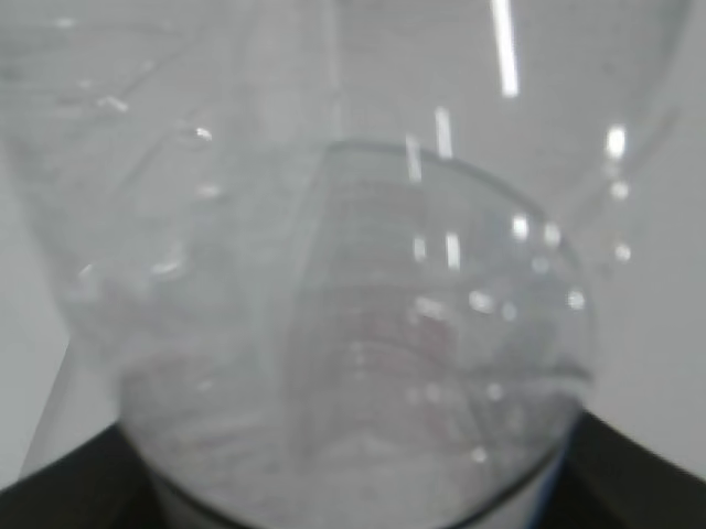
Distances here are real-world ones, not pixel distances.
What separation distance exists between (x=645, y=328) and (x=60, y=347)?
451 millimetres

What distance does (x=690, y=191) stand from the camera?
36.8cm

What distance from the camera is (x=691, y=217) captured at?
14.25 inches

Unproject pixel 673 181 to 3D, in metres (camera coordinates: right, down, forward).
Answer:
(0.216, -0.043, 0.371)

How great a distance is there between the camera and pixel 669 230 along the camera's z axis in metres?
0.359

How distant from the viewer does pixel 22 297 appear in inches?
16.47

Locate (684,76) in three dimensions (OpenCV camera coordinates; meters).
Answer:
(0.239, -0.122, 0.396)

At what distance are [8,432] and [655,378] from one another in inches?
17.54

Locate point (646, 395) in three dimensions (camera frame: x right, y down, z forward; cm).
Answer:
(17.7, 9.2, 33.2)

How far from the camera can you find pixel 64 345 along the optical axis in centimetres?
46.9

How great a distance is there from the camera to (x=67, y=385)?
47.4 cm

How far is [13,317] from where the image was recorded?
0.408 metres

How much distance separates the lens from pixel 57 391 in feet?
1.519

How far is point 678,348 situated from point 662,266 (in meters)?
0.053

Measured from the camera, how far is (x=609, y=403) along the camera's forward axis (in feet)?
1.089

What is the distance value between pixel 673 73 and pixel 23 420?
1.811ft
